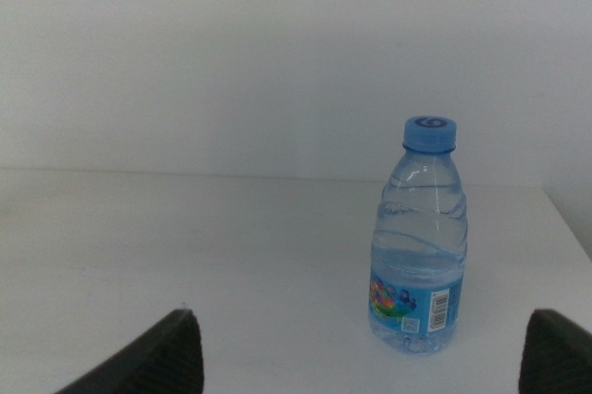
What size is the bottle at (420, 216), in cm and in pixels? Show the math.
Physical span ≈ 16.5 cm
Opposite edges: (413, 352), (426, 117)
Span in the image = √((426 - 413)² + (352 - 117)²) = 235 px
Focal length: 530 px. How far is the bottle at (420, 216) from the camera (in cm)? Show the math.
Depth = focal length × physical span / span in the image = 530 × 16.5 / 235 = 37.2 cm
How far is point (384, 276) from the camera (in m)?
0.36
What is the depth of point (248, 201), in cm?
60.5
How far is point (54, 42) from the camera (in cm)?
59.6
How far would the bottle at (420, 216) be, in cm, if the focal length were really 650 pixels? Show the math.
Depth = focal length × physical span / span in the image = 650 × 16.5 / 235 = 45.6 cm
